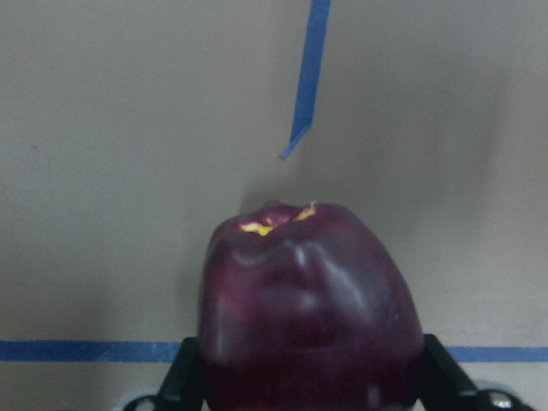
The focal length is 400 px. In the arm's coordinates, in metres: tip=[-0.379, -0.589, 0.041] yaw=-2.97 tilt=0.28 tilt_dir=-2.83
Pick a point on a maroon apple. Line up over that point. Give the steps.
Maroon apple: pixel (309, 327)
Spot straight below the gripper: (307, 349)
Error right in the picture ≈ -0.004 m
Error up in the picture ≈ 0.015 m
Picture right, in the arm's axes = (cos(yaw), sin(yaw)) = (cos(-2.97), sin(-2.97)) = (-0.985, -0.171)
Picture up, in the arm's axes = (-sin(yaw), cos(yaw)) = (0.171, -0.985)
Move = error right · picture right + error up · picture up = -0.004 · (-0.985, -0.171) + 0.015 · (0.171, -0.985) = (0.007, -0.014) m
New position = tip + move = (-0.379, -0.589) + (0.007, -0.014) = (-0.372, -0.603) m
Distance to move = √(0.007² + (-0.014)²) = 0.016 m
Lined up already (within 0.02 m)? 0.016 < 0.02, so yes
